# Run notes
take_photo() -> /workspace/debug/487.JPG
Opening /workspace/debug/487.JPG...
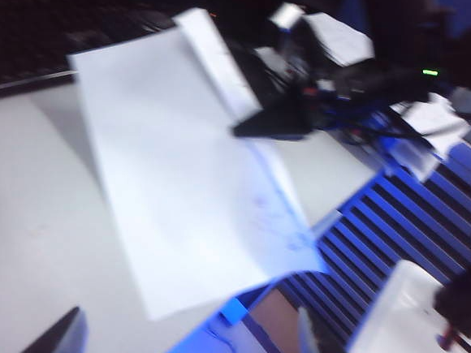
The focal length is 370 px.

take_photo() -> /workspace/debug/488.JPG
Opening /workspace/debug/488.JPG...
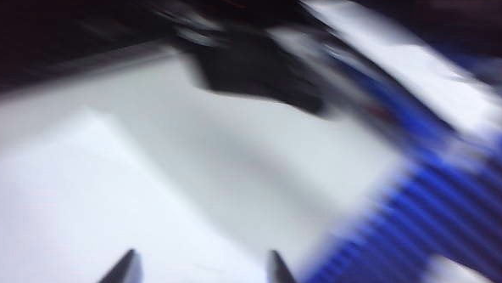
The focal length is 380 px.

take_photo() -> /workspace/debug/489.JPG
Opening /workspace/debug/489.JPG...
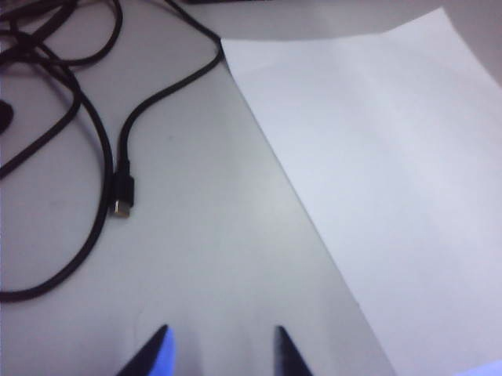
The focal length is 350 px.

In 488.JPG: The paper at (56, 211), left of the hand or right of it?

left

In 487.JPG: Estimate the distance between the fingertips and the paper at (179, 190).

about 0.285 m

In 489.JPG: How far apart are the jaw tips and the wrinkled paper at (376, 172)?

about 0.152 m

